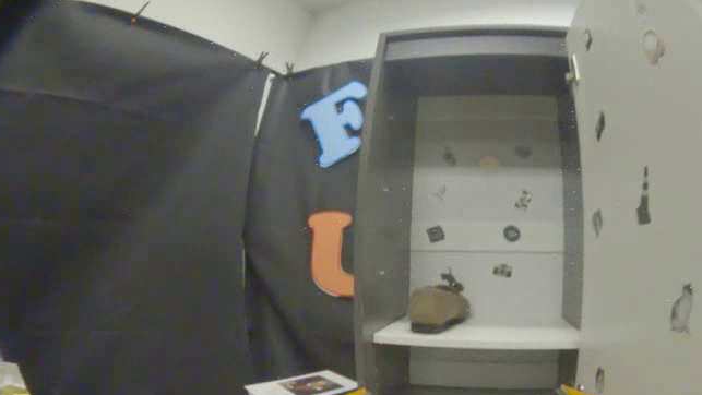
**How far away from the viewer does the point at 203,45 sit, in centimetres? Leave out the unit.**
123.3

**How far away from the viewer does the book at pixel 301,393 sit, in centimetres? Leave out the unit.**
70.5

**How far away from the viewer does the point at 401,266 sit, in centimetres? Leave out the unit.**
72.9

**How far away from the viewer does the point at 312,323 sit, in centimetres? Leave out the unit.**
108.6

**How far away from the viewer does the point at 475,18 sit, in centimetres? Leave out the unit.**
169.8

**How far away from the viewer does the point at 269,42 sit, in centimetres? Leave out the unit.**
206.0

